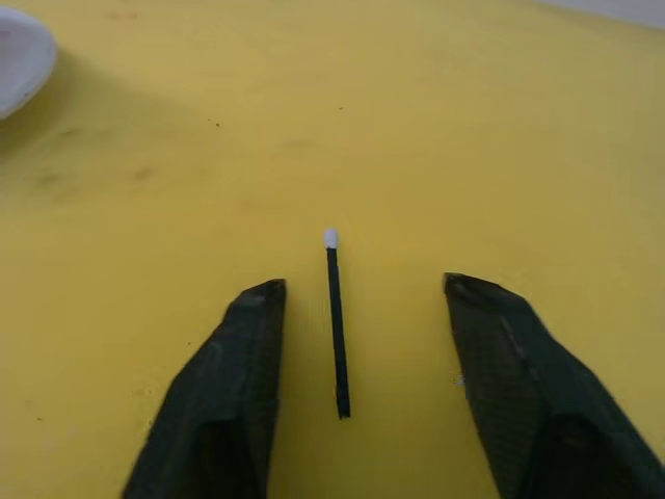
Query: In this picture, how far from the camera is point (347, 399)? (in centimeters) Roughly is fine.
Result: 9 centimeters
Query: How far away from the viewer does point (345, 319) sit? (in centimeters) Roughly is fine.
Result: 10 centimeters
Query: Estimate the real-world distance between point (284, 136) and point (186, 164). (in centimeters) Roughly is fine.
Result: 4 centimeters
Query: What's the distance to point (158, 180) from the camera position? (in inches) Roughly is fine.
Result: 5 inches
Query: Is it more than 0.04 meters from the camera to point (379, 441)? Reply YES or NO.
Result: YES
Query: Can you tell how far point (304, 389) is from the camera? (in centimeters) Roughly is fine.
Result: 9 centimeters
